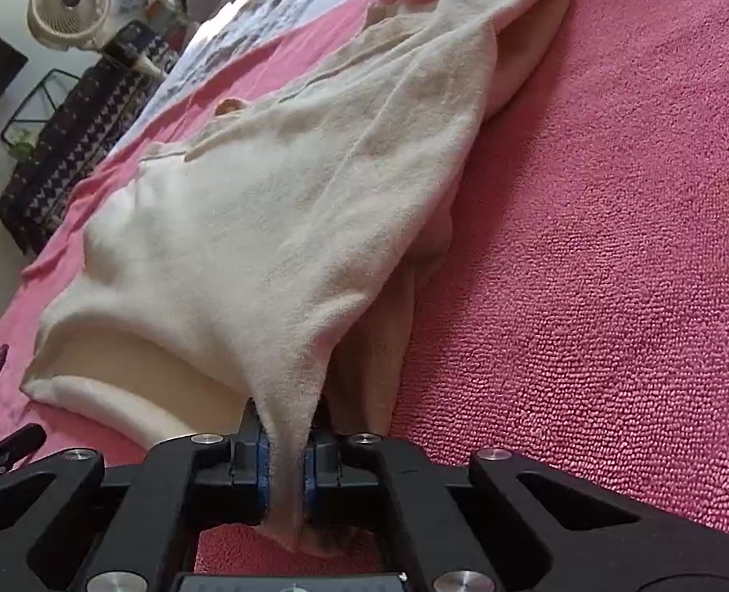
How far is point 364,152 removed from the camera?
16.6cm

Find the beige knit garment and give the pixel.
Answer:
[281,236]

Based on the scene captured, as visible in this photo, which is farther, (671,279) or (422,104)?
(422,104)

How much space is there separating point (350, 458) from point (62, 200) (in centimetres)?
175.8

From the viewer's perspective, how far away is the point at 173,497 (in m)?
0.074

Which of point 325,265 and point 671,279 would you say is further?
point 325,265

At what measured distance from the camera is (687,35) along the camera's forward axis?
143 mm

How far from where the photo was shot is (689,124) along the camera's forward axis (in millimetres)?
128

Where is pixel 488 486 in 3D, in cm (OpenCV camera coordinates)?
(1.8, 2.7, 8.0)

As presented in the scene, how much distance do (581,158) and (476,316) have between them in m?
0.053

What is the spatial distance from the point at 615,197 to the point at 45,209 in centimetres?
174.6

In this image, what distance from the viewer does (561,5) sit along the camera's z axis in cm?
19.5

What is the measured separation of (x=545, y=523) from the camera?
69 mm

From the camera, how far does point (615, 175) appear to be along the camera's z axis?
0.454 feet

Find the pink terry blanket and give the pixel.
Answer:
(715, 173)

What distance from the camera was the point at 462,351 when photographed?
142 millimetres

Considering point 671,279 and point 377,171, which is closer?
point 671,279

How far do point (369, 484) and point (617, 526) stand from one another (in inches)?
1.58

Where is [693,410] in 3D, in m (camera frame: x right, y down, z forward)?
(0.059, 0.021, 0.093)
